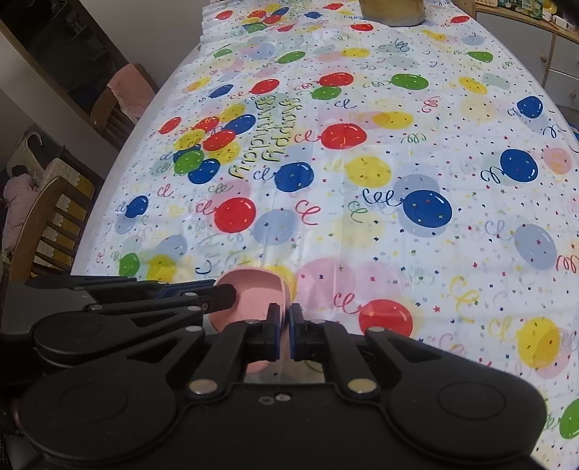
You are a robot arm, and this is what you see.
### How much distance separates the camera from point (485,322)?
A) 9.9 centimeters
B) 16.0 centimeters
B)

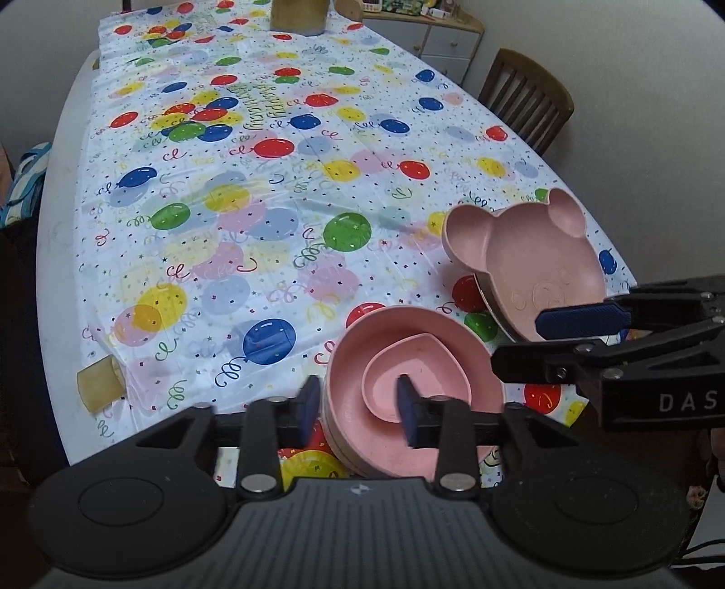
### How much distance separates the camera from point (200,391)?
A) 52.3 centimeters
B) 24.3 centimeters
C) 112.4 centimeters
B)

